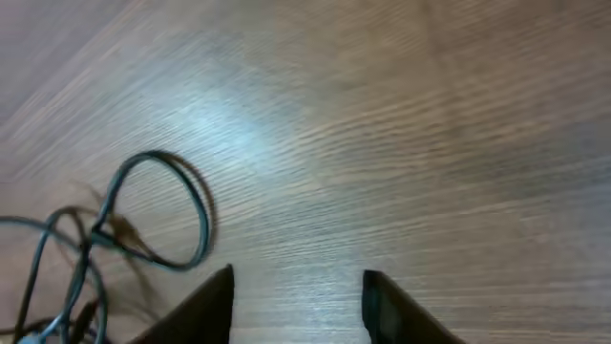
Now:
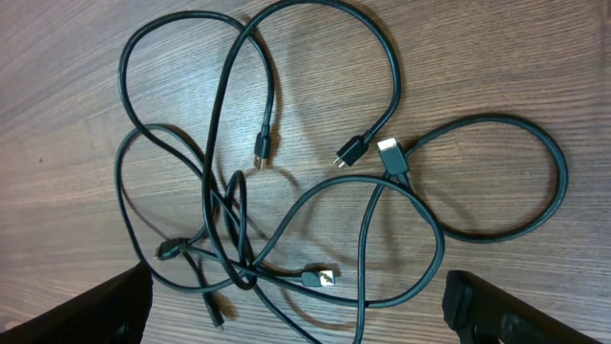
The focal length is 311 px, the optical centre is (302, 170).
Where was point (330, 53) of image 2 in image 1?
[163, 96]
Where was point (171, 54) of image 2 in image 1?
[28, 127]
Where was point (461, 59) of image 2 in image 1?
[289, 76]
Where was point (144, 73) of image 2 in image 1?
[13, 150]
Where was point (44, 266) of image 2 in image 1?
out of view
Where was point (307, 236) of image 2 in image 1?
hidden
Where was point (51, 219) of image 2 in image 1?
out of view
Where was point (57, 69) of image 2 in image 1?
out of view
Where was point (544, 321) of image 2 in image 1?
on the gripper
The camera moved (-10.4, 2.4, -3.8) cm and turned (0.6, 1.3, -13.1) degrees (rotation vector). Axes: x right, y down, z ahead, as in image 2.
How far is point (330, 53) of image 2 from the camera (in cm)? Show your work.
In image 1: (163, 96)
Lens distortion: small
Without the rotation = (163, 96) rotated by (-0.6, -1.3, 13.1) degrees = (175, 68)
Disparity in x = 175 - 330 = -155 px
Pixels from centre = 175 - 302 = -127 px
Depth = (focal length * move right - pixels from centre * move ahead) / disparity = (311 * (-10.4) - (-127) * (-3.8)) / (-155) = (-3234.4 - 482.6) / (-155) = -3717 / (-155) = 24.0 cm
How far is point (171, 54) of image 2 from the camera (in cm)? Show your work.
In image 1: (28, 127)
Lens distortion: small
Without the rotation = (28, 127) rotated by (-0.6, -1.3, 13.1) degrees = (33, 67)
Disparity in x = 33 - 171 = -138 px
Pixels from centre = 33 - 302 = -269 px
Depth = (focal length * move right - pixels from centre * move ahead) / disparity = (311 * (-10.4) - (-269) * (-3.8)) / (-138) = (-3234.4 - 1022.2) / (-138) = -4256.6 / (-138) = 30.8 cm
